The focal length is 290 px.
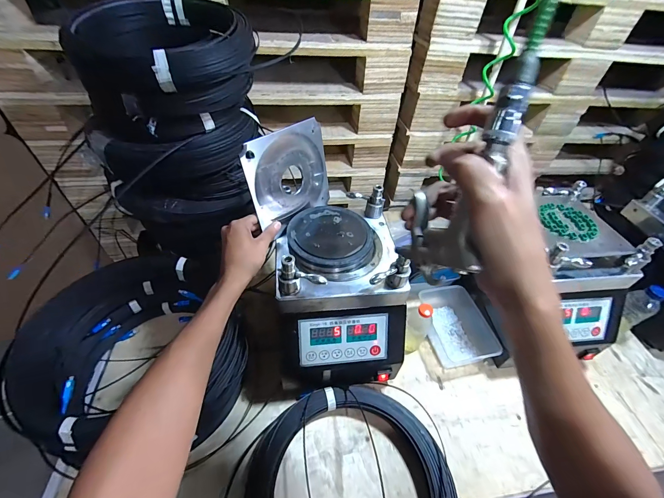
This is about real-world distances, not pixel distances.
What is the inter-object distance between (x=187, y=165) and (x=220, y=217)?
0.448ft

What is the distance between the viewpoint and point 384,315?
1.637 ft

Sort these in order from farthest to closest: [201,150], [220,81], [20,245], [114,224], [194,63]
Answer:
[114,224]
[20,245]
[201,150]
[220,81]
[194,63]

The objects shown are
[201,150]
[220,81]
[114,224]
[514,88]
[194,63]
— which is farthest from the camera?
[114,224]

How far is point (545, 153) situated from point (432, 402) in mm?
950

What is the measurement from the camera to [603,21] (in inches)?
29.99

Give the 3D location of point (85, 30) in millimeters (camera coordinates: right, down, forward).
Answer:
(-407, -360, 482)

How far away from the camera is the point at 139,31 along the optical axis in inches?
21.90

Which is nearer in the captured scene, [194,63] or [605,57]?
[194,63]

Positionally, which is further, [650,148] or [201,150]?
[650,148]

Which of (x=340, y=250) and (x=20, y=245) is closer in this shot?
(x=340, y=250)

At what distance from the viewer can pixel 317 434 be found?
527mm

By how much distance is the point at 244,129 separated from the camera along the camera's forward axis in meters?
0.61

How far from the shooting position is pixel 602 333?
0.57 m

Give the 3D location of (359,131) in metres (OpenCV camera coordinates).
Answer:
(0.084, -0.362, 0.904)

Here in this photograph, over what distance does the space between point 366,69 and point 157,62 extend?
0.54 m

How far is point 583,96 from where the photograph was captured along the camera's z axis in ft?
2.96

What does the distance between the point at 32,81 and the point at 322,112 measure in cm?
74.0

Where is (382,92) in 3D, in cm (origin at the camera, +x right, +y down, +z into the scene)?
(14.2, -44.4, 83.1)

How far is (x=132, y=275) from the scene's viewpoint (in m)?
0.58

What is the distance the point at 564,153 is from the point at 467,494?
127.5 cm

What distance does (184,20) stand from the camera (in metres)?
0.62

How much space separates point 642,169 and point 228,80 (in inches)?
49.27
